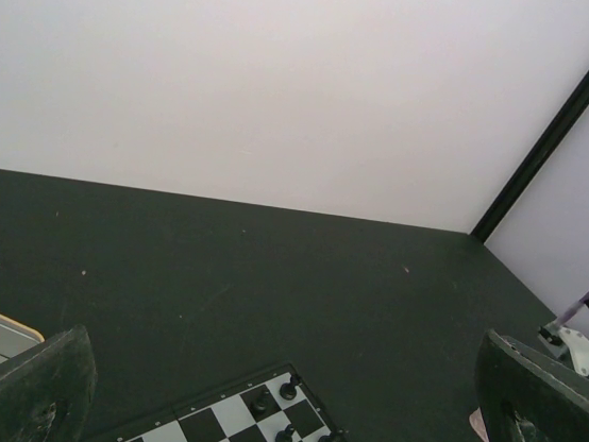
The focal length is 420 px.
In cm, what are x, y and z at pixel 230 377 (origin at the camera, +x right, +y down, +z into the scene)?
(-6.6, 16.1, 42.8)

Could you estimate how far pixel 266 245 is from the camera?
2.101 ft

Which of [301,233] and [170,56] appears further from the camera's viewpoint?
[301,233]

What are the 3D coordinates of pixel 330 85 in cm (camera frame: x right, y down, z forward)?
(5.7, -21.8, 66.7)

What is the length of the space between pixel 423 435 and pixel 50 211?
524mm

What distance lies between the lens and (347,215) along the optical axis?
0.85 metres

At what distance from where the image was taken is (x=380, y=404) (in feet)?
1.56

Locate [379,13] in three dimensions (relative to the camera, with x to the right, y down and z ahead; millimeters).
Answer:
(127, -311, 619)

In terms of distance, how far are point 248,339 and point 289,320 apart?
0.07m

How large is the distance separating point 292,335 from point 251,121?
0.34 meters

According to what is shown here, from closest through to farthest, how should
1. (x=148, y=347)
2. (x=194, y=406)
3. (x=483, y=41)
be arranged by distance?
1. (x=194, y=406)
2. (x=148, y=347)
3. (x=483, y=41)

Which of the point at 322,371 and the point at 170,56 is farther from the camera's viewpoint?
the point at 170,56

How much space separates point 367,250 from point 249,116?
30.9cm

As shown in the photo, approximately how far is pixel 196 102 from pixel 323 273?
0.32 meters

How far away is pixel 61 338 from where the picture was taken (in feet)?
0.28

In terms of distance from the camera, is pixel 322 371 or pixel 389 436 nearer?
pixel 389 436

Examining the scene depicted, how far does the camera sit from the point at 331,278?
2.081ft

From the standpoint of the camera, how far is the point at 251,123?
66.4cm

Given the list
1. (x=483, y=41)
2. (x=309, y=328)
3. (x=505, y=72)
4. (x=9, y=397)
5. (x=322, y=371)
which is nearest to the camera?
(x=9, y=397)

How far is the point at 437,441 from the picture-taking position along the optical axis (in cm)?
46.1

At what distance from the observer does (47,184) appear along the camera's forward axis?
22.45 inches

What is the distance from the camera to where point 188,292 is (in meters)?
0.50

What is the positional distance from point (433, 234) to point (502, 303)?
20.0cm
